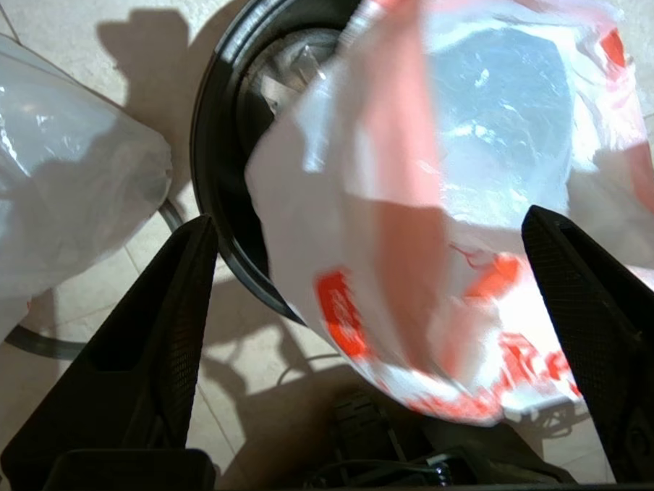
**Is the surface at [257, 453] set back farther from the camera than the surface at [22, 219]? Write 1 for yes and 0 for no.**
1

**How far into the scene is the surface at [283, 422], counting from the camera, in m? No need to be exact.**
0.71m.

**Let me check the distance from the surface at [283, 422] to the surface at [88, 24]. (Unit: m) No need to be exact.**
0.57m.

**What is the Euclidean distance between the surface at [22, 219] and the surface at [257, 453], in m? No need to be exact.**
0.48m.

**So how far away from us is the surface at [42, 21] in this picture, in m? No need to be exact.**
0.47m.

**What's the camera depth reading for the surface at [42, 7], in m? No need to be exact.**
0.47m.

